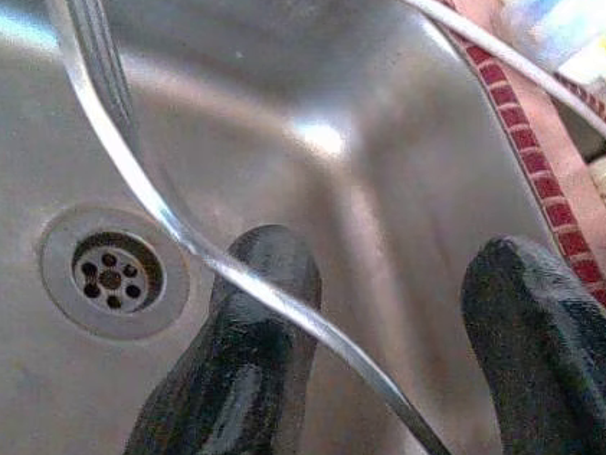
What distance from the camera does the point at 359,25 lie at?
1.236 feet

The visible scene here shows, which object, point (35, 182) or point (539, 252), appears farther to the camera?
point (35, 182)

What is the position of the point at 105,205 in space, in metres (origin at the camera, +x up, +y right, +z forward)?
(0.012, -0.108, 0.334)

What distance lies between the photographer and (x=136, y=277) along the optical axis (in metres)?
0.328

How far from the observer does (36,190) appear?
0.314 metres

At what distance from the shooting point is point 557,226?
328mm

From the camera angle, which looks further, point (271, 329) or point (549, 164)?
point (549, 164)

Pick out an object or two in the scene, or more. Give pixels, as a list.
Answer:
- fork (107,102)

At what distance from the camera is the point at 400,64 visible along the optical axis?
0.396 meters

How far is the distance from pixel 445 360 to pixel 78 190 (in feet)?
0.785

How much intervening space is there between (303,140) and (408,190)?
0.294 ft

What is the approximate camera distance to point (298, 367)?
2.82 inches

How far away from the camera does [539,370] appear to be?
0.068m

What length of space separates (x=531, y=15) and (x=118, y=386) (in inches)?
13.85

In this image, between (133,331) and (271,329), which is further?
(133,331)

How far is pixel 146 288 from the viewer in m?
0.327

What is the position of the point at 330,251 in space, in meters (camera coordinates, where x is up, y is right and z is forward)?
(-0.017, 0.021, 0.419)

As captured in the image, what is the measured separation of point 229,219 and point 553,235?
0.654 feet
